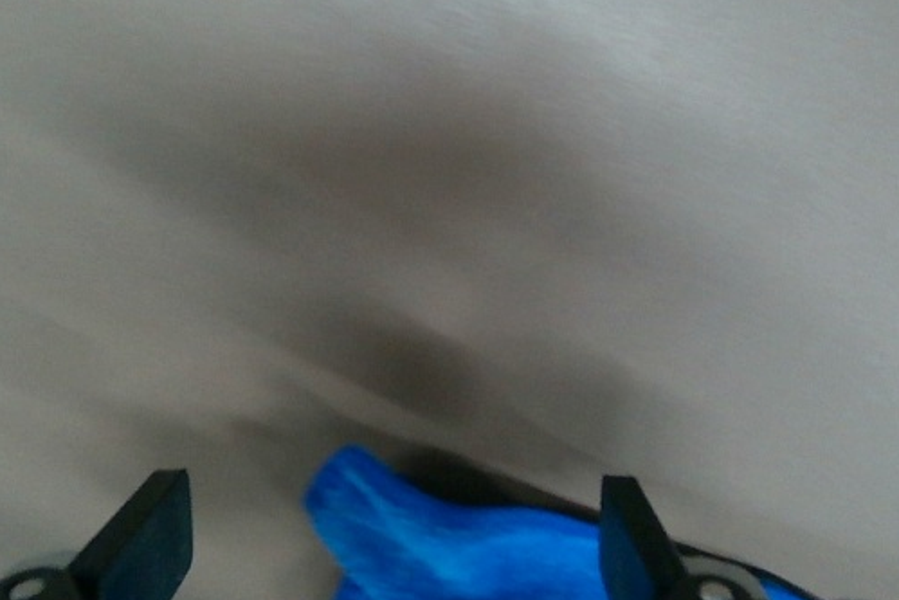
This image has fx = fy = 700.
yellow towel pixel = Not in the image
